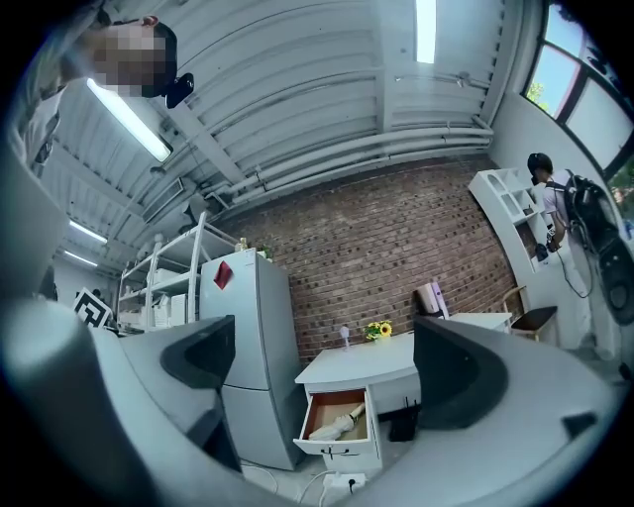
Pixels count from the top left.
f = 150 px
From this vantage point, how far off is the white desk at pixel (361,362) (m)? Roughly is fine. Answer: Roughly 0.70 m from the viewpoint.
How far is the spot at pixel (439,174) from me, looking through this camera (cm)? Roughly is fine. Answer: Around 158 cm.
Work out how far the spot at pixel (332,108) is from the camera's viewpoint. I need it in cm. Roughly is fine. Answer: 140 cm or so.
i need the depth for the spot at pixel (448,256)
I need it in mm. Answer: The spot at pixel (448,256) sits about 1203 mm away.
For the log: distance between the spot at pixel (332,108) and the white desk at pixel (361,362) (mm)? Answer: That's roughly 2412 mm.
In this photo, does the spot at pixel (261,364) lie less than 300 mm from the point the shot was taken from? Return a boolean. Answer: False
